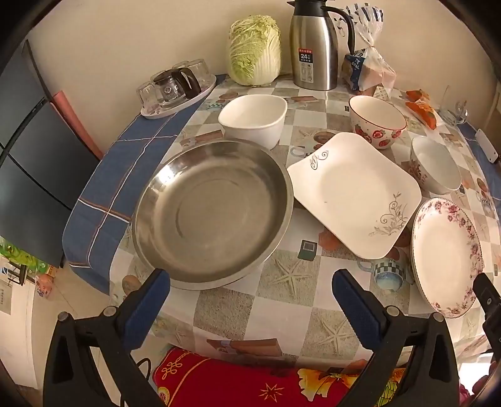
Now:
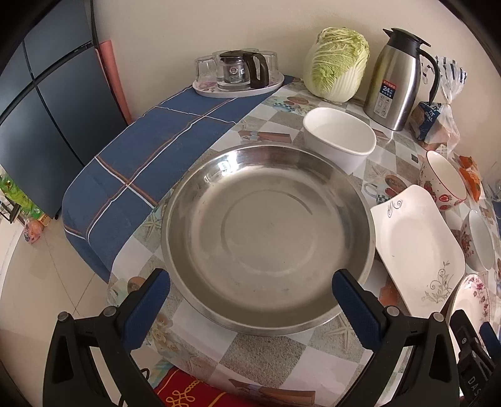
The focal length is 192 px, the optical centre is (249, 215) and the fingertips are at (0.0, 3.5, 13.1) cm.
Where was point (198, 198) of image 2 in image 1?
[154, 206]
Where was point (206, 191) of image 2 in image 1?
[158, 199]
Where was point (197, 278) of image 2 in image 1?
[165, 263]
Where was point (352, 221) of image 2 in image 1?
[273, 183]
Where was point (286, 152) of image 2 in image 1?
[213, 147]
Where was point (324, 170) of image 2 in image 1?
[244, 150]
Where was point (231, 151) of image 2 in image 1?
[171, 162]
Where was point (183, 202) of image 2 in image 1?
[144, 213]
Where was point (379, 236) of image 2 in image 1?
[302, 188]
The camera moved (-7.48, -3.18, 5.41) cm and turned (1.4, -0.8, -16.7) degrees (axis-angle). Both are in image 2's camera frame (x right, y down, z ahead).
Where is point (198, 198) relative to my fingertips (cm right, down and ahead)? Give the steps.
In image 1: (154, 206)
Lens distortion: too large to triangulate
Depth ≈ 24.3 cm
Right of the camera ≈ -6.7 cm
Down from the camera ≈ -2.2 cm
Offset = (right, down, depth) − fingertips = (-6.7, -2.2, 24.3) − (0.0, 3.5, 13.1) = (-6.7, -5.7, 11.2) cm
Between the fingers? no
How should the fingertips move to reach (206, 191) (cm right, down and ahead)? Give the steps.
In image 1: (158, 199)
Lens distortion: too large to triangulate
Depth ≈ 25.0 cm
Right of the camera = (x − centre x) × depth / focal length = (206 − 249) × 25.0 / 192 = -5.6 cm
Down from the camera = (y − centre y) × depth / focal length = (191 − 215) × 25.0 / 192 = -3.1 cm
Offset = (right, down, depth) − fingertips = (-5.6, -3.1, 25.0) − (0.0, 3.5, 13.1) = (-5.6, -6.6, 11.9) cm
Between the fingers? no
